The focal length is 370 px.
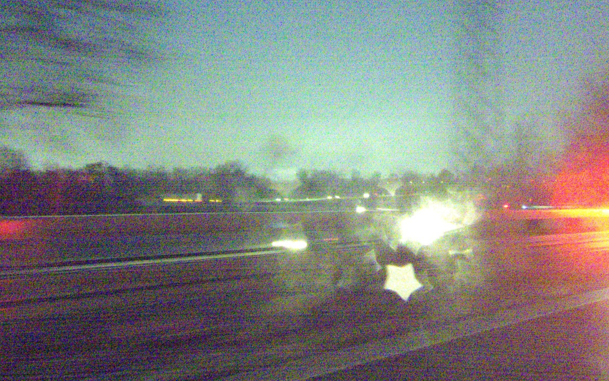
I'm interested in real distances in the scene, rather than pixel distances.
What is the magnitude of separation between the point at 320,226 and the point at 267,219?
688 mm

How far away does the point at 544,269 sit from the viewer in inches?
256

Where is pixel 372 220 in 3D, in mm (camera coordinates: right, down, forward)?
(868, 367, 4689)

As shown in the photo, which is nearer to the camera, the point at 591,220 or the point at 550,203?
the point at 550,203

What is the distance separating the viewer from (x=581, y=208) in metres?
7.07

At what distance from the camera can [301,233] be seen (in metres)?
4.42

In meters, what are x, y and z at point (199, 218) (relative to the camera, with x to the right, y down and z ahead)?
(-1.02, 0.26, 3.67)

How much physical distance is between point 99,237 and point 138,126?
20.3 ft

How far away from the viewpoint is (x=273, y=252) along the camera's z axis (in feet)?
70.2

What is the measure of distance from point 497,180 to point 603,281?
13702 mm

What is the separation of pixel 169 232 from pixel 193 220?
0.23 meters

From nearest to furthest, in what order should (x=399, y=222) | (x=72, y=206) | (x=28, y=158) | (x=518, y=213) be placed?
(x=72, y=206), (x=399, y=222), (x=518, y=213), (x=28, y=158)

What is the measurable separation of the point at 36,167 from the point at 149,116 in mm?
5399

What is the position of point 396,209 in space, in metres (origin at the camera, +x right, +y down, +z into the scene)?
(1.23, 0.24, 4.89)

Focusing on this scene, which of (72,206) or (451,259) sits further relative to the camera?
(451,259)

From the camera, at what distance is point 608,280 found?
5957 mm

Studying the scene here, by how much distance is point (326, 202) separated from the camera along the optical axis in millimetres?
4353

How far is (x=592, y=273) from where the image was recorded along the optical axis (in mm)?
6217

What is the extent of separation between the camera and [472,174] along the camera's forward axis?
59.8 feet

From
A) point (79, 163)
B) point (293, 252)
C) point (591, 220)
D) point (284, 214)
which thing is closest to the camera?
point (284, 214)

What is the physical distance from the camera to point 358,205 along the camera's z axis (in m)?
4.53

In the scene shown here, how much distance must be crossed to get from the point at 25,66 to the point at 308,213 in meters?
5.56

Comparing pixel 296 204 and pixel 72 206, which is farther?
pixel 296 204
